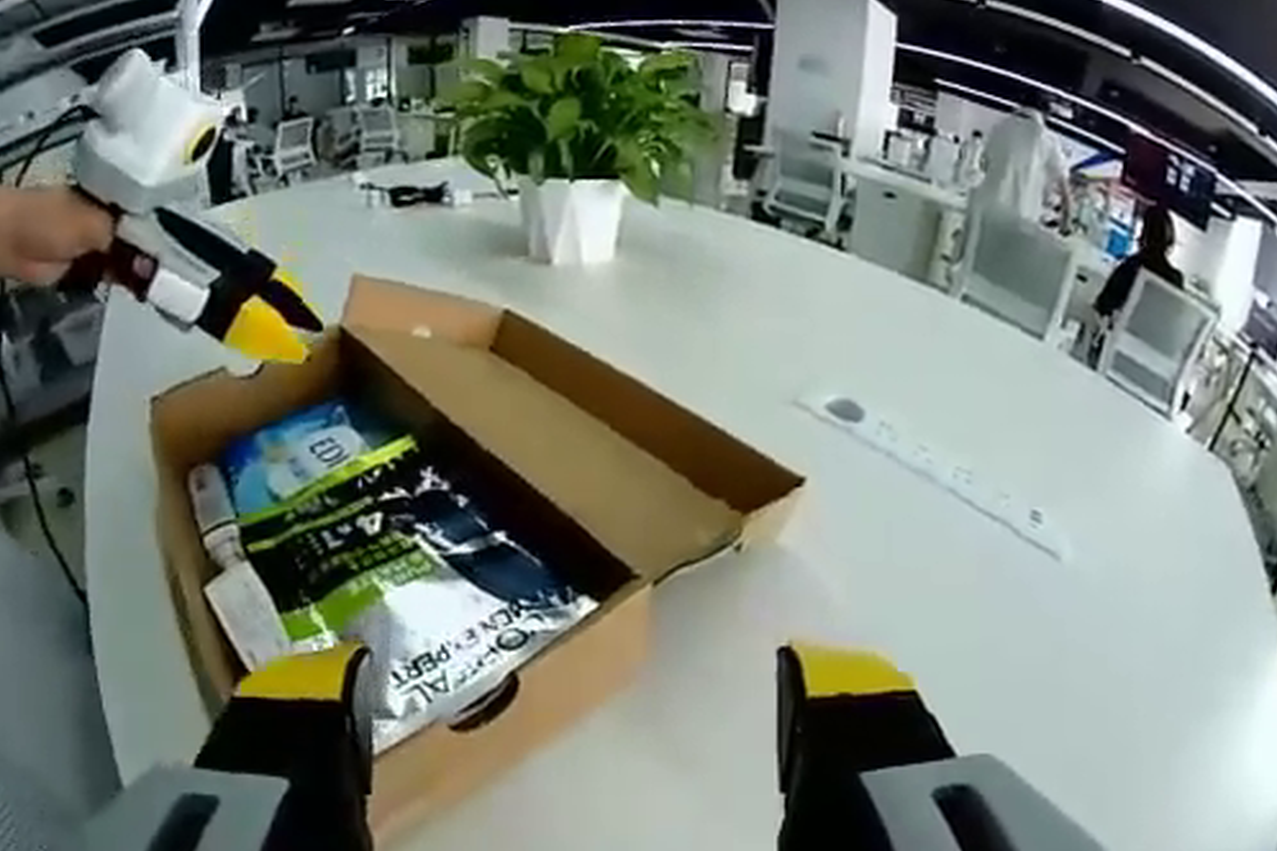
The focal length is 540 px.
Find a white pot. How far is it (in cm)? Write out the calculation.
Pixel: (573, 219)
Opposite edges: (524, 223), (619, 223)
Span in the image = 619 - 524 = 95 px
Actual span ~ 13.4 cm
Distance from the camera = focal length * actual span / span in the image = 540 * 13.4 / 95 = 76.2 cm
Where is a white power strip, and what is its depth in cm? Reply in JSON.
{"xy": [1026, 521], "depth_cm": 33.2}
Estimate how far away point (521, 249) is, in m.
0.800
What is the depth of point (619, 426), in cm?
39.3
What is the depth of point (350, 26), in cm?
510.2
